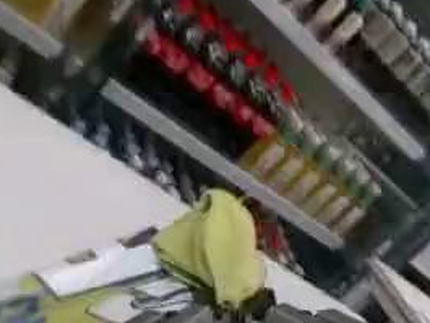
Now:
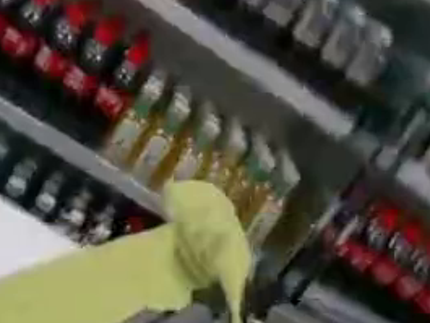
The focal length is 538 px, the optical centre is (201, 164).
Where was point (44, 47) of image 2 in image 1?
out of view
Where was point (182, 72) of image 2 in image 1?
out of view
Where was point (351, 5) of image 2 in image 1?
out of view
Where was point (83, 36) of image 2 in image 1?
out of view
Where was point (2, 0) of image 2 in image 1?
out of view
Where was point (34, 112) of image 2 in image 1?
out of view
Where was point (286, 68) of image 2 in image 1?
out of view
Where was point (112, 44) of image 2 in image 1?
out of view
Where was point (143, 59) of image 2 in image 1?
out of view
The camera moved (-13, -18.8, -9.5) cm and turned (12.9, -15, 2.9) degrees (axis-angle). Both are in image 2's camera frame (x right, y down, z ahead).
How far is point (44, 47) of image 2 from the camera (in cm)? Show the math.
Match in image 1: out of view, so can't triangulate
Estimated depth: about 108.2 cm
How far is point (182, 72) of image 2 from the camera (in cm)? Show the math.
Match in image 1: out of view, so can't triangulate
Estimated depth: about 139.4 cm
